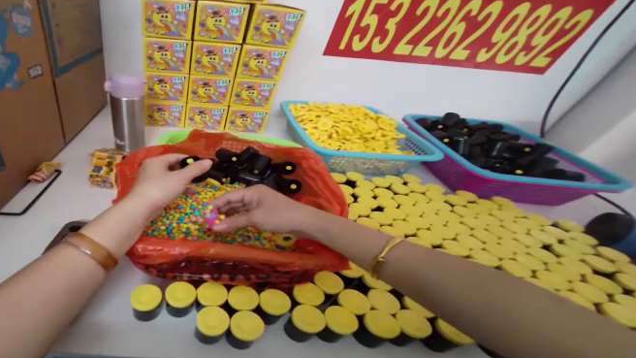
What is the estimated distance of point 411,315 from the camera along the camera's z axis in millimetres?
380

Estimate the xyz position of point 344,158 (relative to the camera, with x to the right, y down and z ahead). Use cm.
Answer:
(4.5, -5.4, 67.3)

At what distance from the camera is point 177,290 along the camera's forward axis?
0.294m

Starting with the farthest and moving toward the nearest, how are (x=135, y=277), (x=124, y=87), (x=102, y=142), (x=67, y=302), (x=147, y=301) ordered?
(x=102, y=142) → (x=124, y=87) → (x=135, y=277) → (x=147, y=301) → (x=67, y=302)

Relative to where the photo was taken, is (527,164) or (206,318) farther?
(527,164)

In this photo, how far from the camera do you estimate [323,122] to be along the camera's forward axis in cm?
74.4

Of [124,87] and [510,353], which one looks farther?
[124,87]

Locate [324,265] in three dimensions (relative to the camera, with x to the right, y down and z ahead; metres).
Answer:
(0.003, 0.117, 0.344)

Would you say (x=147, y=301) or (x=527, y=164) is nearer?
(x=147, y=301)

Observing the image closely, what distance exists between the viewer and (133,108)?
1.644 feet

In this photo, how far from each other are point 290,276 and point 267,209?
0.100m

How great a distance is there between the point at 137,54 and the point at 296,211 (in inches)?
29.93

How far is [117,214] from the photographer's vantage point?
0.832ft

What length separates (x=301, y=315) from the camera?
32.9cm

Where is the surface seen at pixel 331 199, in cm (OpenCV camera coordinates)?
(1.4, 3.6, 45.7)

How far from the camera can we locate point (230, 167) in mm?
533

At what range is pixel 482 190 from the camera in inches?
28.21

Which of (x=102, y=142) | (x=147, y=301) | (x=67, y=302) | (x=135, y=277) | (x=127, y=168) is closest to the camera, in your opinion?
(x=67, y=302)

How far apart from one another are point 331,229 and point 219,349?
7.80 inches

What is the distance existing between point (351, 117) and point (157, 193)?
596mm

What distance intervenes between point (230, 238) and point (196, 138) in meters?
0.258

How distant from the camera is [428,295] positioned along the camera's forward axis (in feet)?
1.007

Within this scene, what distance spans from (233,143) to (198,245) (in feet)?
1.082
